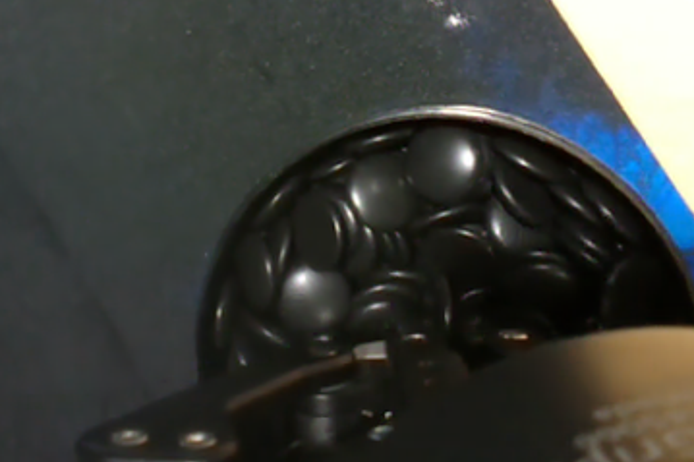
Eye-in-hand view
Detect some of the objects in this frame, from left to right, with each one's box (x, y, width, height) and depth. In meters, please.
1. black go stone: [234, 234, 44, 77]; 0.239 m
2. black go stone: [269, 218, 25, 58]; 0.239 m
3. black go stone: [278, 267, 74, 67]; 0.239 m
4. black go stone: [292, 188, 56, 83]; 0.238 m
5. black go stone: [344, 224, 37, 54]; 0.238 m
6. black go stone: [344, 128, 72, 31]; 0.232 m
7. black go stone: [348, 153, 68, 79]; 0.236 m
8. black go stone: [408, 128, 83, 77]; 0.231 m
9. black go stone: [416, 224, 83, 72]; 0.231 m
10. black go stone: [485, 201, 68, 56]; 0.227 m
11. black go stone: [493, 137, 77, 45]; 0.222 m
12. black go stone: [495, 162, 60, 64]; 0.225 m
13. black go stone: [503, 257, 79, 58]; 0.223 m
14. black go stone: [549, 180, 56, 46]; 0.220 m
15. black go stone: [599, 253, 83, 76]; 0.214 m

